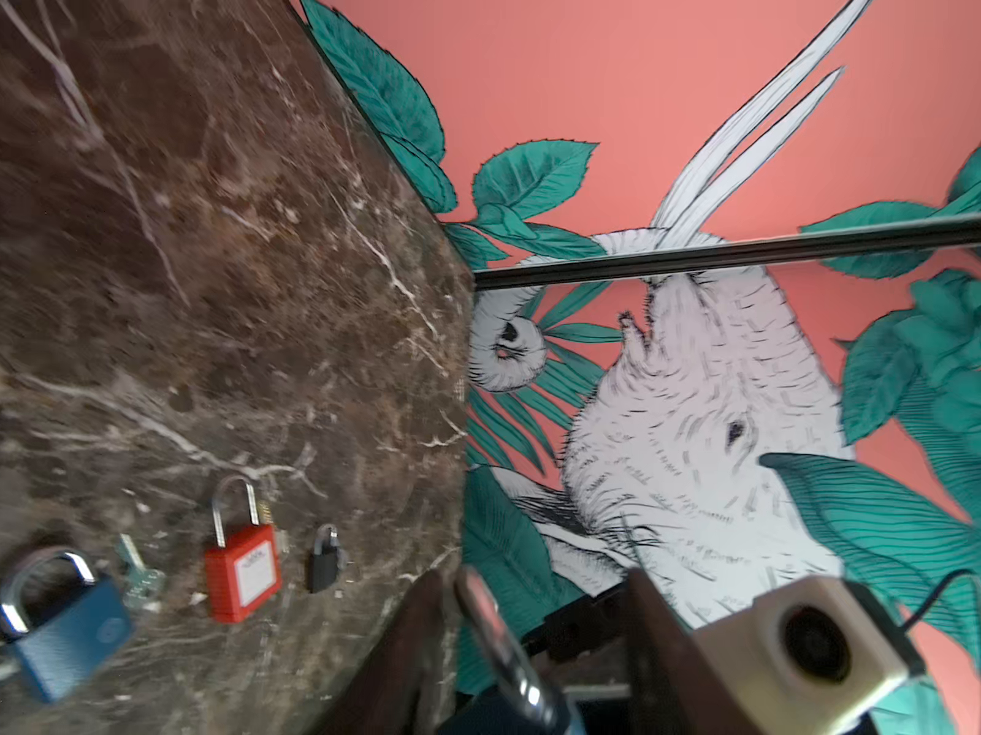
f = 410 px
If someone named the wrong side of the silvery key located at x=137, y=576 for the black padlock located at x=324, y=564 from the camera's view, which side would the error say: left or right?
left
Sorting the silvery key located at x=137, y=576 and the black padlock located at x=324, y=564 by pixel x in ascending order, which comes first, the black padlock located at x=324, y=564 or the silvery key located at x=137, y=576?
the silvery key
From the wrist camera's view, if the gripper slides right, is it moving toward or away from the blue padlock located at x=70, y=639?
away from
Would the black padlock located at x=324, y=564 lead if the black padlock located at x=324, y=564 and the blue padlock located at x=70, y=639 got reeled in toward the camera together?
no
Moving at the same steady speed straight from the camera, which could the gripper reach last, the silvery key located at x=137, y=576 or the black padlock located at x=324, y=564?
the black padlock
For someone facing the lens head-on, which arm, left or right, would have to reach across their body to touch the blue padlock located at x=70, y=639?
left
